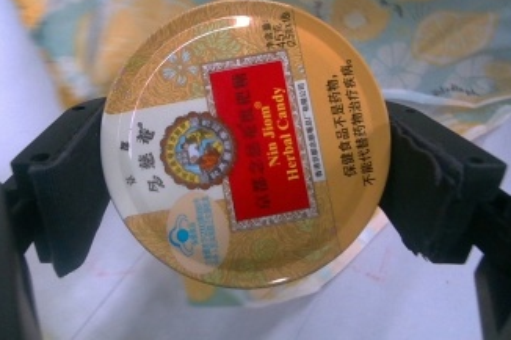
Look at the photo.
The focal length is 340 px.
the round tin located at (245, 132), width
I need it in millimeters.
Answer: 65
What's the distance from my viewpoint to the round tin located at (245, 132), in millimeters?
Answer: 76
